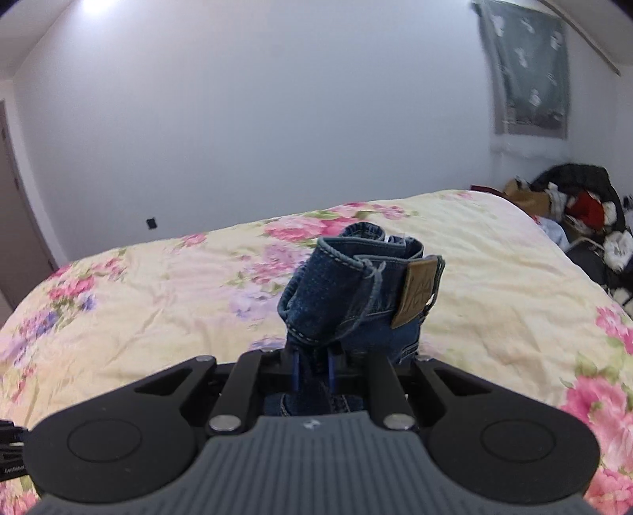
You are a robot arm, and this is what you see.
1. The spot at [558, 227] or the spot at [260, 309], farther from camera?
spot at [558, 227]
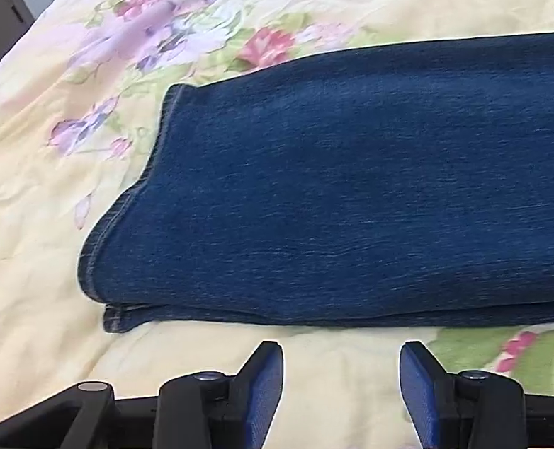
2. The spot at [25, 311] or the spot at [274, 267], farther from camera?
spot at [25, 311]
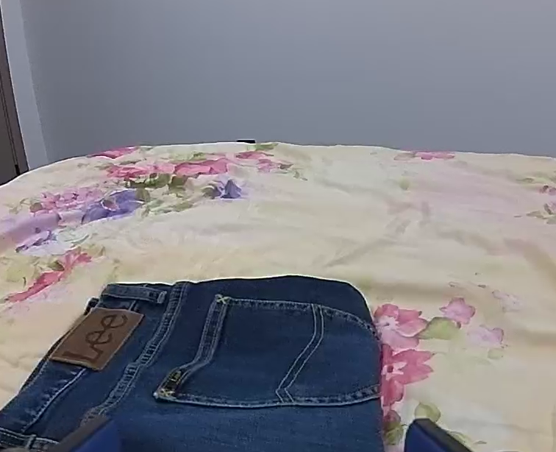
3. The spot at [215, 92] or the spot at [94, 440], farther from camera?
spot at [215, 92]
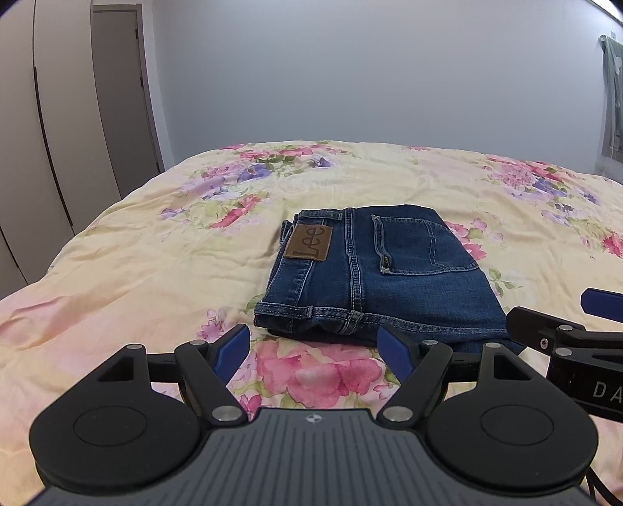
4. The spot at [210, 74] or the spot at [561, 236], farther from camera?
spot at [210, 74]
